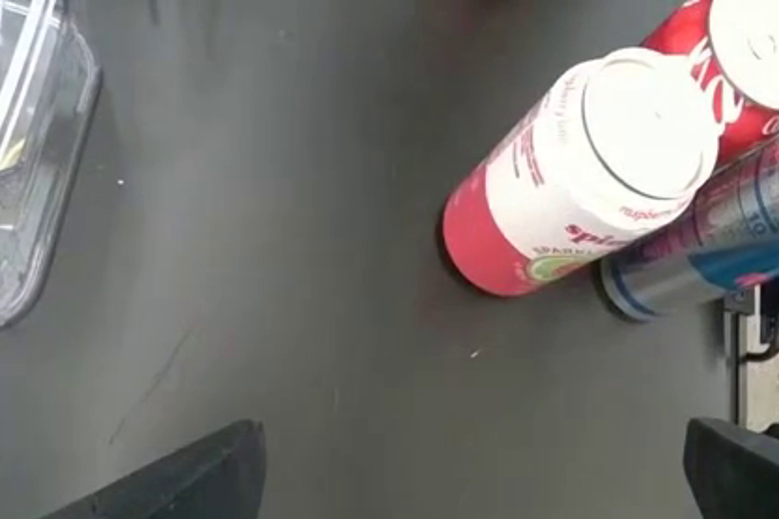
1. To centre the raspberry can @ column 598, row 167 in the photo, should the camera be panned left or right?
a: left
b: right
b
2. To get the red cola can @ column 748, row 45 closer to the gripper, should someone slide it left or right in the camera image?
a: right
b: left
b
3. If a line-scan sensor read this frame column by column starting from the right edge, which would it capture first, the red cola can @ column 748, row 45 or the raspberry can @ column 598, row 167?
a: the raspberry can
b: the red cola can
b
